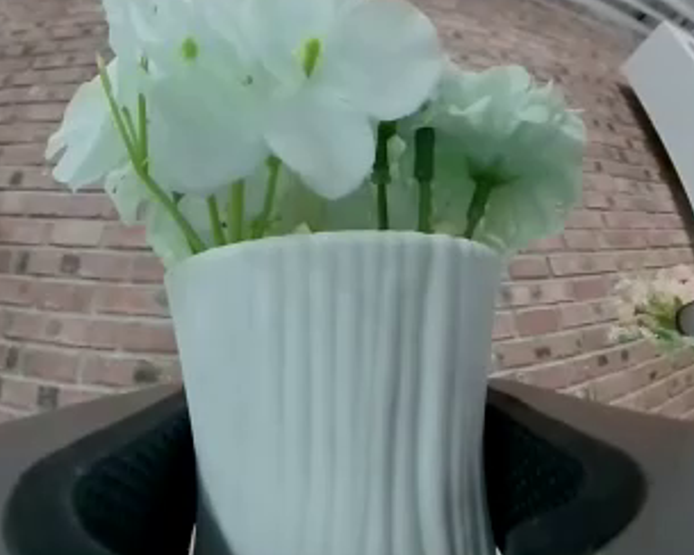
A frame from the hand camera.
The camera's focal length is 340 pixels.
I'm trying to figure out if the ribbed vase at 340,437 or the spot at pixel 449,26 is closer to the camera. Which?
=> the ribbed vase at 340,437
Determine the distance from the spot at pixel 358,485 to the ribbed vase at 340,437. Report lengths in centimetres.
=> 1.4 cm
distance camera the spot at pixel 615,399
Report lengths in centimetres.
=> 66.3 cm
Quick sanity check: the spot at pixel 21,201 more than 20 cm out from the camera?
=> yes
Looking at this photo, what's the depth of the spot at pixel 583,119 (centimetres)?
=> 92.0 cm
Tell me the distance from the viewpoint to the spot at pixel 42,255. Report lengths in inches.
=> 19.8 in
